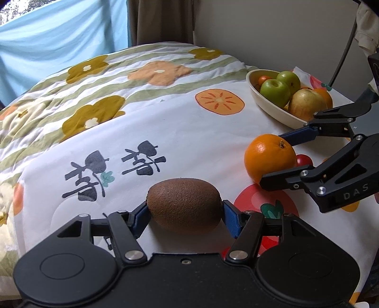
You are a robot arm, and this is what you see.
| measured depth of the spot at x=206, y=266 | 2.1 inches |
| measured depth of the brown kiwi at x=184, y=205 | 4.9 inches |
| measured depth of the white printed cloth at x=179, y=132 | 9.1 inches |
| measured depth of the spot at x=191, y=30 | 45.4 inches |
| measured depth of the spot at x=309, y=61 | 25.0 inches |
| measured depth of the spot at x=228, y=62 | 31.2 inches |
